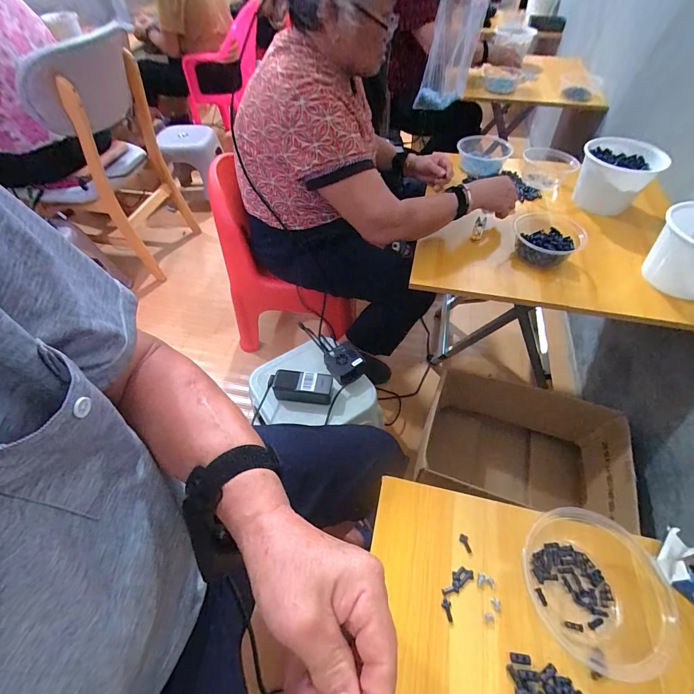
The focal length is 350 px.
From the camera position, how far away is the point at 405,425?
1.07 m

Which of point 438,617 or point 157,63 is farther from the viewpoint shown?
point 157,63

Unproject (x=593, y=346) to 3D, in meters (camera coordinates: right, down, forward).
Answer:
(0.822, -0.003, 1.164)

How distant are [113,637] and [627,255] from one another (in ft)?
3.33

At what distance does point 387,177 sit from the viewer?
3.356ft

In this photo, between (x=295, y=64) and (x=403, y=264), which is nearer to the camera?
(x=295, y=64)

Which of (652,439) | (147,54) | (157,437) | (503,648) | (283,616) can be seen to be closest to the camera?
(283,616)

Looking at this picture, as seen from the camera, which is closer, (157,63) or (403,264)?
(403,264)

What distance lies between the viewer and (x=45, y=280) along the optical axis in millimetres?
227

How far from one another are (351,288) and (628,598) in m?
0.80

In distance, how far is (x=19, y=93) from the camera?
1039 mm

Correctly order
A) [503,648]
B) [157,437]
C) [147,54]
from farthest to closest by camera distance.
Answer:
[147,54] → [503,648] → [157,437]

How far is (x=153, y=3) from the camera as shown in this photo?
1.91 metres

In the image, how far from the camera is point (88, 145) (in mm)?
1138

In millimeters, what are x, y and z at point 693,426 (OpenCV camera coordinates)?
(694, 159, 699)

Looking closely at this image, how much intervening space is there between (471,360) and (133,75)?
5.336 feet

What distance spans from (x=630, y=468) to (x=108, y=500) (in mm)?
974

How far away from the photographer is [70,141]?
44.24 inches

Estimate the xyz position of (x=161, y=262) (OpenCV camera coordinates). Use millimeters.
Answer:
(-881, -402, 1656)

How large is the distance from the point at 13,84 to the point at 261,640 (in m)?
1.55

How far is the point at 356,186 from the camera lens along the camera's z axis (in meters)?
0.70

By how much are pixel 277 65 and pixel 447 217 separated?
0.46 metres

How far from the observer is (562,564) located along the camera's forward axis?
15.63 inches
